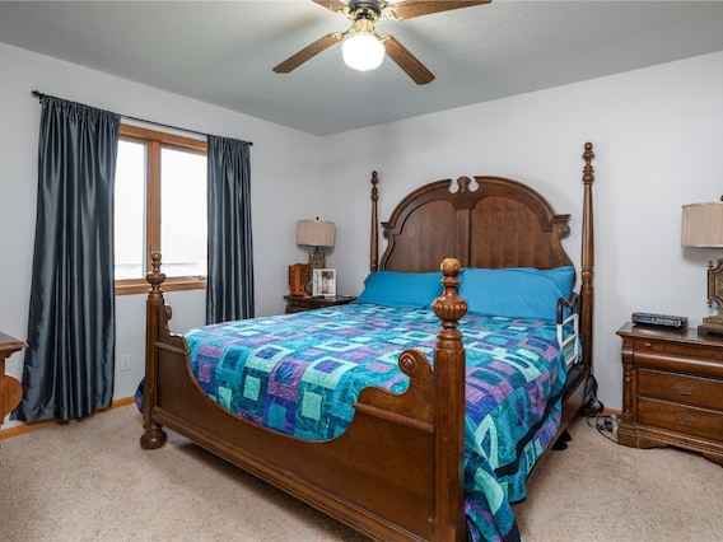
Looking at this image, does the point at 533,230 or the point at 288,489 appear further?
the point at 533,230

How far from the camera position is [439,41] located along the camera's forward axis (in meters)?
2.60

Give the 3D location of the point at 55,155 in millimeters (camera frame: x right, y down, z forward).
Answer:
(-2072, -780, 2903)

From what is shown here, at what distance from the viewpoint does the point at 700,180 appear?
2781 millimetres

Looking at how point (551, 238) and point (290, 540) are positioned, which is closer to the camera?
point (290, 540)

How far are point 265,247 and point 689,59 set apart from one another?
3.67 m

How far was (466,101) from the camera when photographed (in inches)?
143

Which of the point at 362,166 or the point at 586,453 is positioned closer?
the point at 586,453

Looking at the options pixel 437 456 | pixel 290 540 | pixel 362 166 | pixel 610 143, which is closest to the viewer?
pixel 437 456

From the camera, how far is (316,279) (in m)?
4.33

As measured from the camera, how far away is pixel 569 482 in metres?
2.13

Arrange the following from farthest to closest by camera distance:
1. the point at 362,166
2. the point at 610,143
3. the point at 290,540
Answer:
the point at 362,166 → the point at 610,143 → the point at 290,540

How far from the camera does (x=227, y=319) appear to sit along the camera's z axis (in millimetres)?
3849

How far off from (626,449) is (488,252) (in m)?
1.69

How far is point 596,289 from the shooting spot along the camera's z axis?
3176 mm

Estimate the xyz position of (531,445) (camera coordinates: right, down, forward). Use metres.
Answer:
(0.71, 0.73, 1.77)

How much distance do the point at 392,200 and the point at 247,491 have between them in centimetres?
294

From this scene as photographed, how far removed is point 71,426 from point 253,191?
2417 millimetres

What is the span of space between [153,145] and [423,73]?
2325 mm

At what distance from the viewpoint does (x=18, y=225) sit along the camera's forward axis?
2.81m

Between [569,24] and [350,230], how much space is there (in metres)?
2.75

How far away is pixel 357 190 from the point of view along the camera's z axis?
4.57 meters

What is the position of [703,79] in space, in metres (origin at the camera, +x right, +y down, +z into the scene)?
(2.24, -1.26, 2.78)
